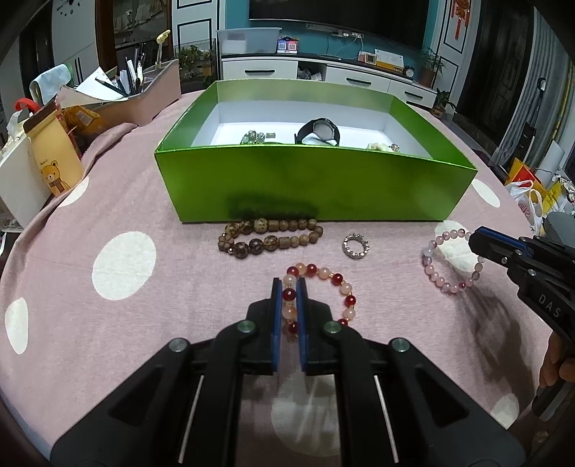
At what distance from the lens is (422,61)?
1.476 m

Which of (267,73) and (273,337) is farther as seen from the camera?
(267,73)

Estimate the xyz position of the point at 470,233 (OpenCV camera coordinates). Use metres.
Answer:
(0.170, 0.006, 0.153)

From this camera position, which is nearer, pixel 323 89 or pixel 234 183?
pixel 234 183

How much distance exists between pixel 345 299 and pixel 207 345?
0.102 metres

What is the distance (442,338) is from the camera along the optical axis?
4.88 inches

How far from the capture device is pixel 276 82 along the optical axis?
0.856 feet

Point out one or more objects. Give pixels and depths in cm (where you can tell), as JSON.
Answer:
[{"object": "green box", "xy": [316, 186], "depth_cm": 15.9}, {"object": "sparkly ring", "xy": [356, 245]}, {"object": "pink polka-dot tablecloth", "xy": [126, 280], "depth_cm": 13.9}, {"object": "red-and-peach bead bracelet", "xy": [329, 287]}]

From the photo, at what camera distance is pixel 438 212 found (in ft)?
0.625

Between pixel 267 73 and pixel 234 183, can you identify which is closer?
pixel 234 183

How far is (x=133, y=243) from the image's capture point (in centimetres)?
16.3

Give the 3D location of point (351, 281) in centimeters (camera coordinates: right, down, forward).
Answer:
(4.8, 4.0, 15.6)

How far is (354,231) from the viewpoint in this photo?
18.7cm

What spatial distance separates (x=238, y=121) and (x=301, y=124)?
0.098 metres

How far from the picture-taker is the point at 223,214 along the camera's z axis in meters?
0.176

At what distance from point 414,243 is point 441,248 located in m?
0.034

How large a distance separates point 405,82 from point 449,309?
2187mm

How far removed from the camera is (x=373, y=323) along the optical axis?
0.135 metres
